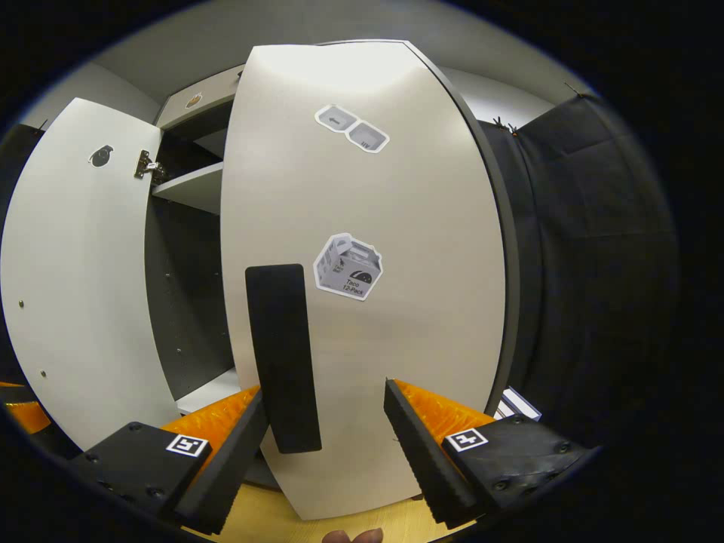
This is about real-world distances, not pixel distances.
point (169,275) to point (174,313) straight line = 7.9 cm
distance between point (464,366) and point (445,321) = 6.2 cm
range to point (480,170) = 21.8 cm
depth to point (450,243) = 21.2 cm
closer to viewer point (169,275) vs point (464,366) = point (464,366)
